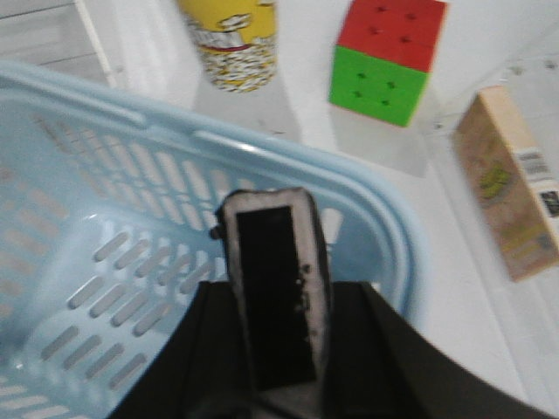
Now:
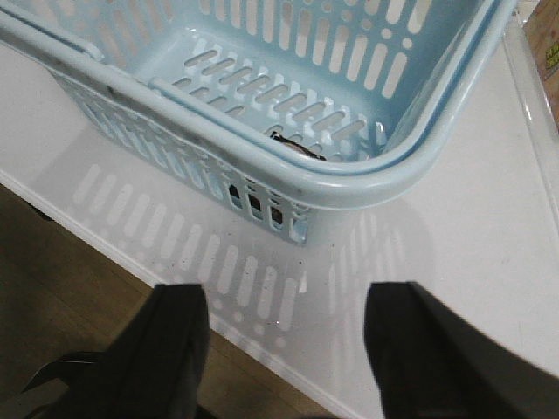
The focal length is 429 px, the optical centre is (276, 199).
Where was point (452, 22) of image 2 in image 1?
[365, 257]
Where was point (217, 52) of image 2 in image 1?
[127, 236]
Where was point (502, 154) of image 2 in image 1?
[450, 304]
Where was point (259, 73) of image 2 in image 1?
[179, 254]
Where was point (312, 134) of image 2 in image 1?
hidden
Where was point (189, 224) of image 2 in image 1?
out of view
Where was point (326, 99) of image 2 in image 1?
hidden
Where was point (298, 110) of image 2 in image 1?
hidden
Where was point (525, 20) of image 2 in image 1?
[450, 130]
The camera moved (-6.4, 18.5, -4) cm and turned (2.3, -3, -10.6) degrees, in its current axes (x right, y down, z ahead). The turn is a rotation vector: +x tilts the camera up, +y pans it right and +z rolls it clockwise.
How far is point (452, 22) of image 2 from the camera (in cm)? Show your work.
Match in image 1: (365, 257)
Lens distortion: small
With the camera's turn undone = (365, 257) rotated by (-2.3, 3, 10.6) degrees = (375, 293)
Shift in y = 293 − 22 = 271 px
Pixels from centre = 293 − 199 = 94 px
Depth = (focal length × move down − pixels from centre × move ahead) ÷ shift = (429 × 18.5 − 94 × (-4)) ÷ 271 = (7936.5 − (-376)) ÷ 271 = 8312.5 ÷ 271 = 30.7 cm
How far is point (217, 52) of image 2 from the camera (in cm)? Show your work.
Match in image 1: (127, 236)
Lens distortion: small
With the camera's turn undone = (127, 236) rotated by (-2.3, 3, 10.6) degrees = (145, 227)
Shift in y = 227 − 52 = 175 px
Pixels from centre = 227 − 199 = 28 px
Depth = (focal length × move down − pixels from centre × move ahead) ÷ shift = (429 × 18.5 − 28 × (-4)) ÷ 175 = (7936.5 − (-112)) ÷ 175 = 8048.5 ÷ 175 = 46.0 cm
